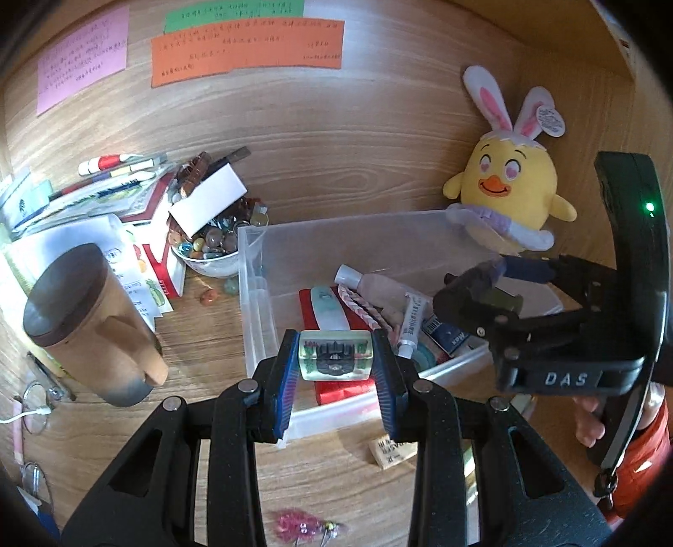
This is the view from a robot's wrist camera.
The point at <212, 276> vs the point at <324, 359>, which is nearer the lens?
The point at <324, 359>
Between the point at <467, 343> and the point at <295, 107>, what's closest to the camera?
The point at <467, 343>
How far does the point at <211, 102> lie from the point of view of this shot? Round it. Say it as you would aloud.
Twenty centimetres
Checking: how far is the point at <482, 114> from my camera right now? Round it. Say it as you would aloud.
Thirty centimetres
